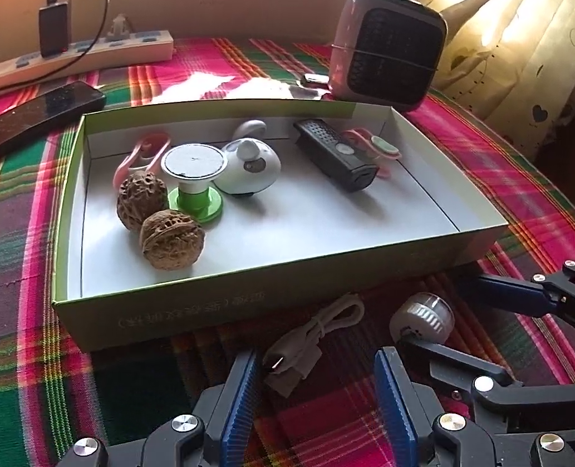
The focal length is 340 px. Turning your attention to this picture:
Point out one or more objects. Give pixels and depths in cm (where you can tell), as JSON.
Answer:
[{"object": "green-and-white spool", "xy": [193, 175], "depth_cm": 15.6}, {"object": "bundled white cable", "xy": [310, 337]}, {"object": "small heater", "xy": [386, 47], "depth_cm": 29.8}, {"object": "silver lid", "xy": [421, 316], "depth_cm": 13.4}, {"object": "black remote", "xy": [335, 158], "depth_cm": 21.4}, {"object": "charger", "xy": [54, 30]}]

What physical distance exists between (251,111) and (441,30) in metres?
0.230

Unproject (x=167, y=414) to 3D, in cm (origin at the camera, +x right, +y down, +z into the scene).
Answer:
(-4.7, 6.6, 11.1)

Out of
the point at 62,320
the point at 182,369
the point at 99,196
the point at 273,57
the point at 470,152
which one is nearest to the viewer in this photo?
the point at 62,320

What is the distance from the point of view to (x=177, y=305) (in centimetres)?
11.6

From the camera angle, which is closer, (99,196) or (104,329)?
(104,329)

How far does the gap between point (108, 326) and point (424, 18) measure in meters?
0.365

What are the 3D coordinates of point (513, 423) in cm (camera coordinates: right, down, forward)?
(7.6, 6.3, 8.5)

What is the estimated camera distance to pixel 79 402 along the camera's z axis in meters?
0.104

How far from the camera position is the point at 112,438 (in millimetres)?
98

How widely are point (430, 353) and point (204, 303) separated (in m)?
0.092

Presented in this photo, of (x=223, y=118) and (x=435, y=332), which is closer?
(x=435, y=332)

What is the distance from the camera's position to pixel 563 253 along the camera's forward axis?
0.248m

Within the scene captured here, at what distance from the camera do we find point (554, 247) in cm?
24.9

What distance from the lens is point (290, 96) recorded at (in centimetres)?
32.7

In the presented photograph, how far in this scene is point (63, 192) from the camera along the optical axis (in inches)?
5.05

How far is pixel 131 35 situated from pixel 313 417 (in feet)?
1.515

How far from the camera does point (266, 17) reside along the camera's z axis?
502 mm
